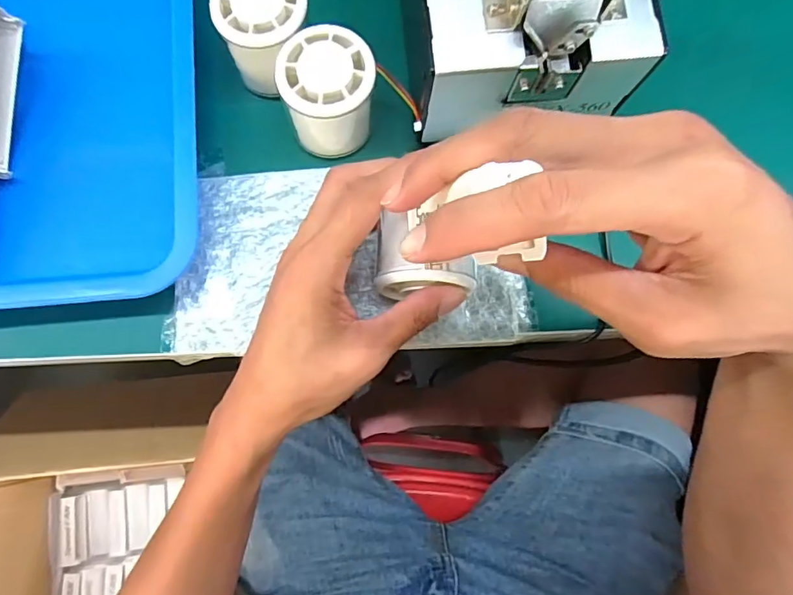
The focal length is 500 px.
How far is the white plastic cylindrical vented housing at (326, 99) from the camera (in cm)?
31.5
